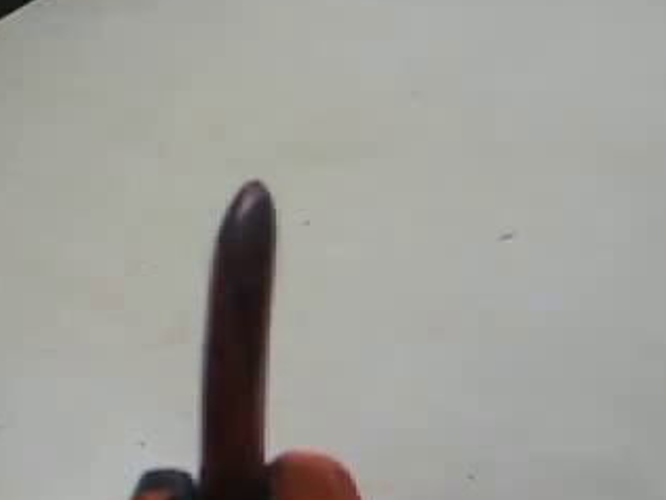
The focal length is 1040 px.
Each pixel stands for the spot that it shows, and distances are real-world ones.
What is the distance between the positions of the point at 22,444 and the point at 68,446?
1.9 centimetres

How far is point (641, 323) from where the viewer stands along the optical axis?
33.8cm

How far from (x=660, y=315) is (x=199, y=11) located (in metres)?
0.415

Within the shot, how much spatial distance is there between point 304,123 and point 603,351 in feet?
0.713

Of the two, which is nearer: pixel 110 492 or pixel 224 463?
pixel 224 463

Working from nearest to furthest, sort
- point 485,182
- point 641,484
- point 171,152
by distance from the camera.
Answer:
point 641,484
point 485,182
point 171,152

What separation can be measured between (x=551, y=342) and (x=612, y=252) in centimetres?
4.9

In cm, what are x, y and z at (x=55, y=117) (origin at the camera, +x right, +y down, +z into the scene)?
(-15.9, -7.7, 58.6)

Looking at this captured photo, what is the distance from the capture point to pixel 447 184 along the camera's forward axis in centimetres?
42.9

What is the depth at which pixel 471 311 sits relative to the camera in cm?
36.2

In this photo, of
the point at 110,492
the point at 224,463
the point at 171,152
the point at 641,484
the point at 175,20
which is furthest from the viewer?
the point at 175,20

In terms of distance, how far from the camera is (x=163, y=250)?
1.443 ft

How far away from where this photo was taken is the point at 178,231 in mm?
450

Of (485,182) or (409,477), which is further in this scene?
(485,182)

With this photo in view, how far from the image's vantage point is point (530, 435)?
1.019 feet

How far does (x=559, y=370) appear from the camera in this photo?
33.0cm

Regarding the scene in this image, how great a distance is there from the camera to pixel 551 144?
43.6 centimetres

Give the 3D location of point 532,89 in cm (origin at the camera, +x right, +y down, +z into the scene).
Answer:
(8.8, -7.1, 47.8)

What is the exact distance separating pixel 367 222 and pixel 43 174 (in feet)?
0.651

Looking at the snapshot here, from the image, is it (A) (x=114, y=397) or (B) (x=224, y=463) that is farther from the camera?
(A) (x=114, y=397)

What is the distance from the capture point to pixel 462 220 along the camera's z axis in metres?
0.406

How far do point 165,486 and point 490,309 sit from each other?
262mm

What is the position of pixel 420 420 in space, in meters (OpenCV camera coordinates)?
(0.027, 0.053, 0.325)
